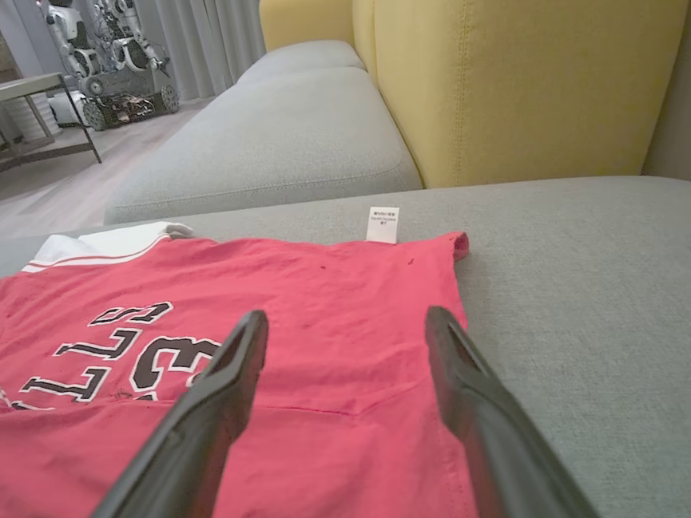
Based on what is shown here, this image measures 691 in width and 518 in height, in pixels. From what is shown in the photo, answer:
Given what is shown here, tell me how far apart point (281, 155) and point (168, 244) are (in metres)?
0.384

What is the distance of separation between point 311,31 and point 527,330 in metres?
2.845

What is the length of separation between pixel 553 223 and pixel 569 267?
7.2 centimetres

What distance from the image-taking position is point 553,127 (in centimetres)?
54.6

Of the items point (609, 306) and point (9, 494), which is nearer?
point (9, 494)

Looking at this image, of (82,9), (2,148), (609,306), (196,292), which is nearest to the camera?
(609,306)

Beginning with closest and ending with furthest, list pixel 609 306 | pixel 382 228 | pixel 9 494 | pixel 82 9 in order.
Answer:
pixel 9 494
pixel 609 306
pixel 382 228
pixel 82 9

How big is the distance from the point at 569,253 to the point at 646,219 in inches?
4.10

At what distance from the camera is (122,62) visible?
9.957ft

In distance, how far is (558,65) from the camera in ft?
1.660

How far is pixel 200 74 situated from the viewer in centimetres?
354.1

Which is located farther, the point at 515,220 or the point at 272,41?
the point at 272,41

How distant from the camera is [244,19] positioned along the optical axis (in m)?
3.361

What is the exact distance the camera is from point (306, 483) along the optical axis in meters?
0.176

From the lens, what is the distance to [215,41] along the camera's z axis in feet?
11.255

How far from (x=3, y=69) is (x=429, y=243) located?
3.430 metres

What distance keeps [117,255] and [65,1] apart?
3.774 m

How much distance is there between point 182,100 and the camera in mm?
3594

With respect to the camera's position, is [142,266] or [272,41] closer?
[142,266]

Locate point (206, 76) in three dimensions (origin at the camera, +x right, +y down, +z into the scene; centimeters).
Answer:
(-122.3, -160.4, 355.1)

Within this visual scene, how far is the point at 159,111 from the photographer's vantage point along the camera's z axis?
311.9cm

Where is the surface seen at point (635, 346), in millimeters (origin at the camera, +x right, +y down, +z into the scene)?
(173, 52, 230)

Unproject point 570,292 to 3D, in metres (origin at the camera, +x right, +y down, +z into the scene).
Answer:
(0.158, 0.024, 0.275)
